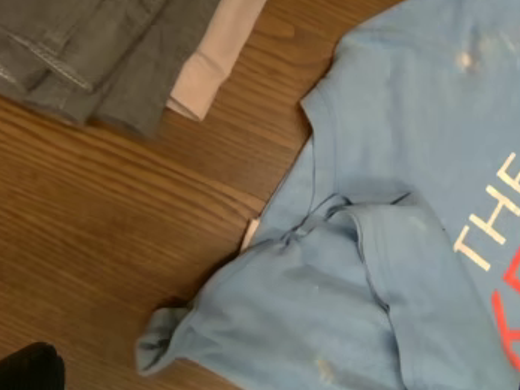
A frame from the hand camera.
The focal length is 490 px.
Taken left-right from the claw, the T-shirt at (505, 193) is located fifteen centimetres to the right.
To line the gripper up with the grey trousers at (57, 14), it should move twelve centimetres to the left and five centimetres up.
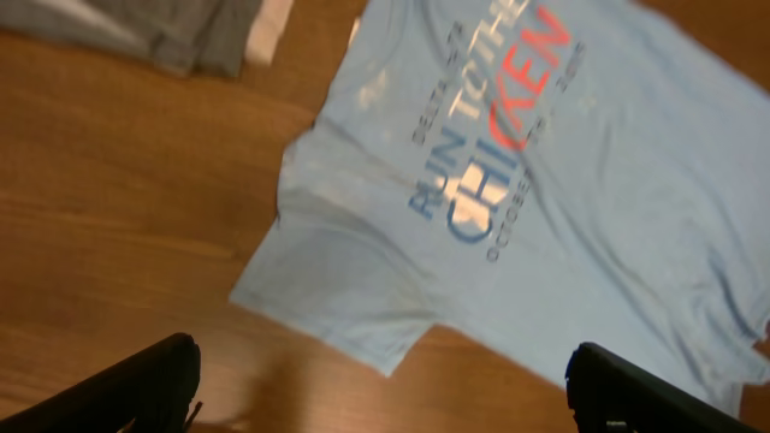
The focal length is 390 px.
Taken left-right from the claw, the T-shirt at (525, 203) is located sixteen centimetres to the right.
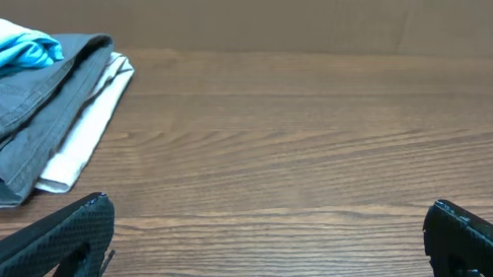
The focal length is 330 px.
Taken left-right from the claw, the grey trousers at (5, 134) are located twenty-three centimetres to the left.
